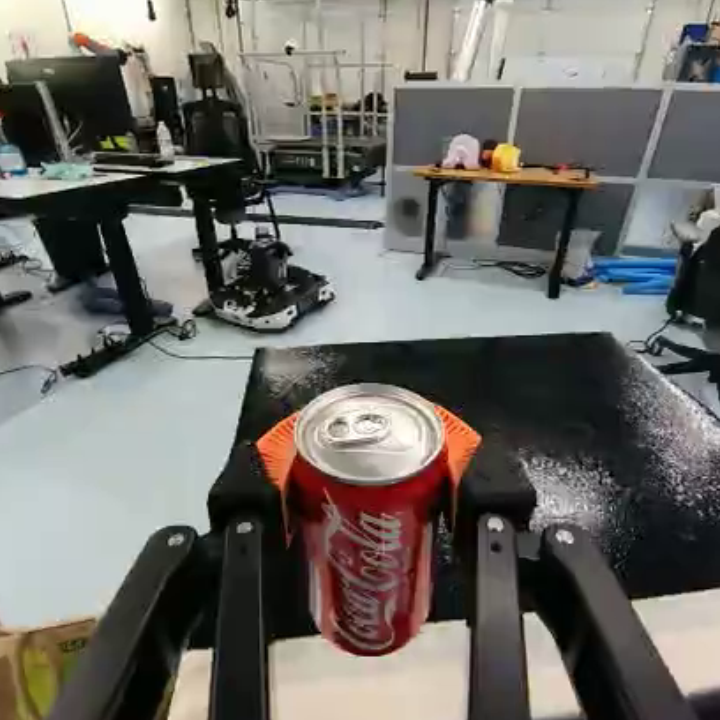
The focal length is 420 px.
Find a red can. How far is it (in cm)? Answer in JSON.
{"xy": [367, 565], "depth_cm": 15.7}
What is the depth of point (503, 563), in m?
0.114
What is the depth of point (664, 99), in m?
2.504
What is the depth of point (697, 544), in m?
0.293
